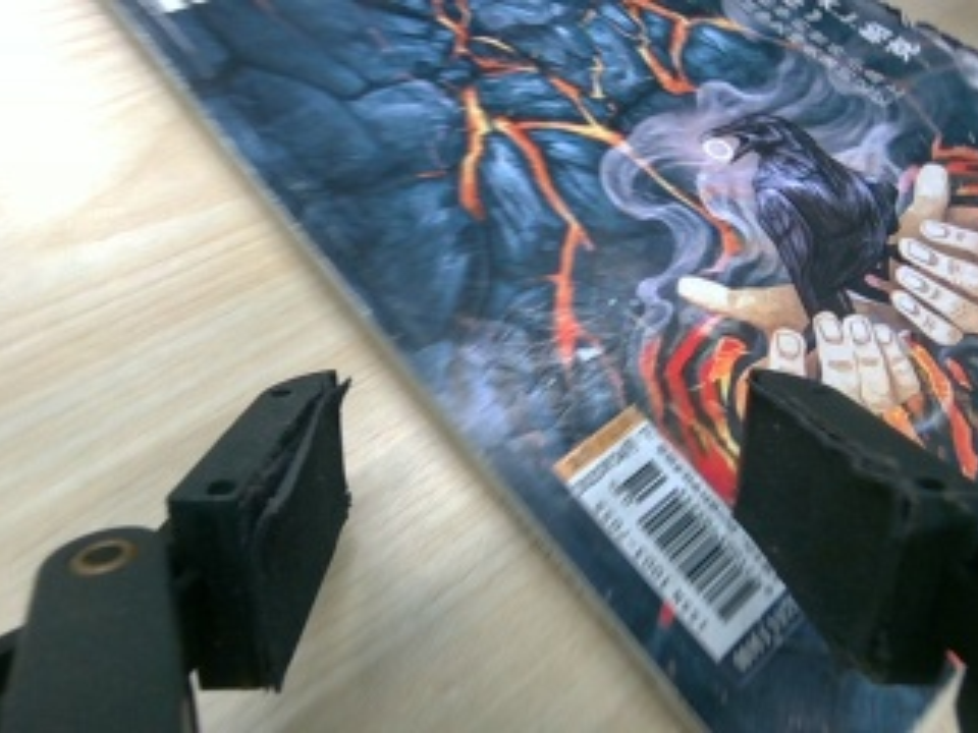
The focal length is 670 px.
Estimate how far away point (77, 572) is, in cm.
6.1
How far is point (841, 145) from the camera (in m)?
0.167
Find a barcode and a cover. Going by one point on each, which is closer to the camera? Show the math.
Barcode: pixel (704, 557), depth ≈ 10.9 cm
Cover: pixel (634, 200), depth ≈ 14.7 cm
Depths: 10.9 < 14.7
Closer to the camera: barcode
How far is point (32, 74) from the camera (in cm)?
15.4
